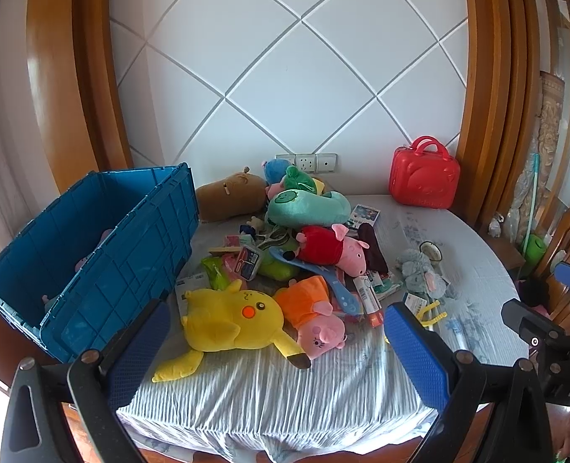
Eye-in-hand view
**Distance, the surface at <170, 87> to the surface at <238, 405>? Roughly is fine.**
1042 millimetres

**From the camera, how far is the surface at <145, 176>? Roughly is fine.**
681 millimetres

**Where along the depth axis is the surface at <170, 87>, counting from the camera? Roughly is fine.**
805 millimetres

**Does the surface at <401, 62> sit beyond the 300 millimetres mark from the camera? (Y/N)**
Y

**Tell me the distance from the camera to the surface at <238, 405>. Roughly is fine.**
428 millimetres

**Is distance camera to the surface at <278, 364> smaller than 200 millimetres? (Y/N)**
N

**The surface at <397, 177> is less than 500 millimetres from camera, true? (Y/N)**
N

**Find the depth of the surface at <369, 195>. Roughly is fine.**
1097 millimetres

